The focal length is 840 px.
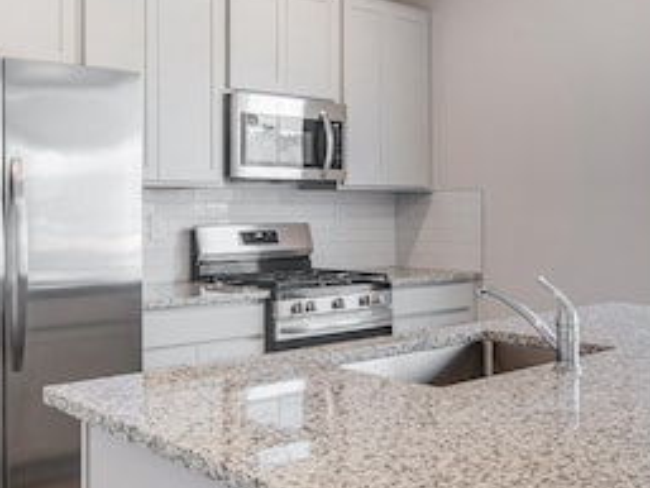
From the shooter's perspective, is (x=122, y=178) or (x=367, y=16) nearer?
(x=122, y=178)

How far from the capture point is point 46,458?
2684mm

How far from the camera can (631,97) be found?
13.2 ft

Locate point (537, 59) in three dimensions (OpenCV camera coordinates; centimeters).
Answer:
(105, -93, 434)

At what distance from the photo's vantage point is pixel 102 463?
5.04ft

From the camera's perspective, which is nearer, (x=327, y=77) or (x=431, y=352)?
(x=431, y=352)

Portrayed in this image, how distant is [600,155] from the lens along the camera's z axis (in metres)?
4.14

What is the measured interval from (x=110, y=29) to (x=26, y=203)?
3.54ft

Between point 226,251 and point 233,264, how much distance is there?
8cm

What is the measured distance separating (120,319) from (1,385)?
0.47 m

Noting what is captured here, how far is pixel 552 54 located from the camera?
4287 mm

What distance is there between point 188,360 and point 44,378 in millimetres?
735

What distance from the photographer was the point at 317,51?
4184 millimetres

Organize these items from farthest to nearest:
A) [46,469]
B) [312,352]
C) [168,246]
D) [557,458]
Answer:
[168,246] > [46,469] > [312,352] > [557,458]

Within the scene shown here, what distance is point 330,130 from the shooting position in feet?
13.7

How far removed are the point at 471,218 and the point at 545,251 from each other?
1.57 ft

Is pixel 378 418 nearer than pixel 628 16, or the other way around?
pixel 378 418

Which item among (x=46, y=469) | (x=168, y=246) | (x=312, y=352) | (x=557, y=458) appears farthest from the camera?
(x=168, y=246)

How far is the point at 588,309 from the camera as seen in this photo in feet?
9.41

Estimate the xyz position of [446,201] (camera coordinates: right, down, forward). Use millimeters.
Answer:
(663, -242, 4802)

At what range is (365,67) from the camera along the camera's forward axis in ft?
14.5

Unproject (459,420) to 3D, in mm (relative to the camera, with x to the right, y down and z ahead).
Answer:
(215, 291, 1411)

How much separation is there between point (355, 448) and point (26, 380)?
1.74 m
